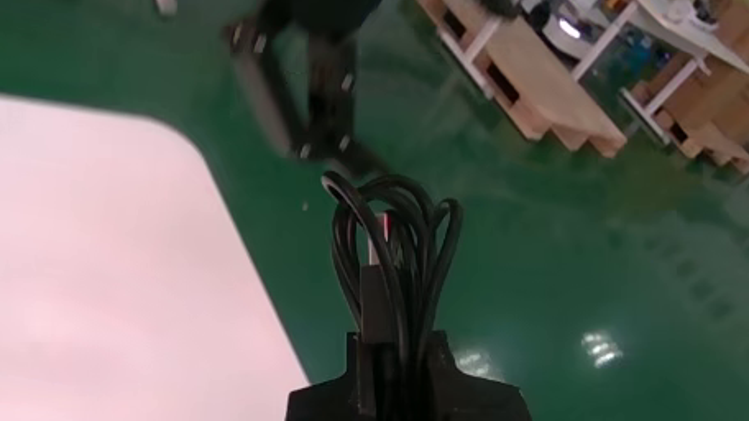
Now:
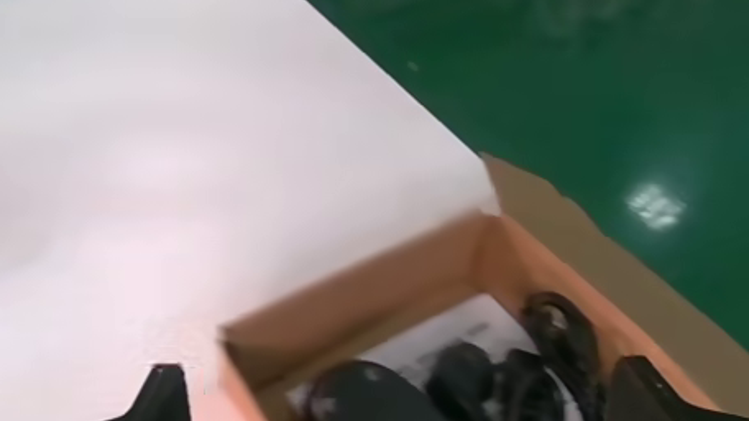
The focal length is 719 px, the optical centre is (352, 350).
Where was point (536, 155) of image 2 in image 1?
hidden
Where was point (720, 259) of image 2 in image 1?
out of view
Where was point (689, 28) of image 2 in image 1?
[540, 241]
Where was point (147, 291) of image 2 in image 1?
out of view
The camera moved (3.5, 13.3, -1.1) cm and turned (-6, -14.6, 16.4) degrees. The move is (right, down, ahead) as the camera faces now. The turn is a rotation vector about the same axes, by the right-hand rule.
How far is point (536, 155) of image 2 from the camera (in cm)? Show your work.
Match in image 1: hidden, so can't triangulate
Estimated depth ≈ 188.1 cm
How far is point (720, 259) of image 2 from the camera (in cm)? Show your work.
Match in image 1: out of view, so can't triangulate
Estimated depth ≈ 170.1 cm
